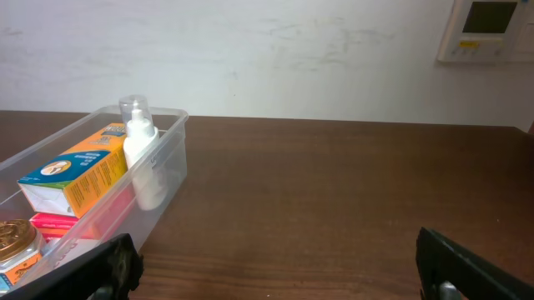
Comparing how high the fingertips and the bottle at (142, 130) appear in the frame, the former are lower.
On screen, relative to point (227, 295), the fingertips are higher.
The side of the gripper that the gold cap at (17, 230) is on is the left.
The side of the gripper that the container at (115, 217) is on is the left.
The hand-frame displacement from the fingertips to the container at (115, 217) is 13.6 cm left, 8.7 cm down and 12.4 cm forward.
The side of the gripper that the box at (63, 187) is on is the left.
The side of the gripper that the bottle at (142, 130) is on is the left.
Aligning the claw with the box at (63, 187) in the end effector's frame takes 19.4 cm left and 7.0 cm down.
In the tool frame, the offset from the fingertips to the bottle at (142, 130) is 14.4 cm left, 4.0 cm down and 22.3 cm forward.
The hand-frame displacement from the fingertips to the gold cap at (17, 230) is 22.6 cm left, 9.8 cm down and 11.8 cm forward.
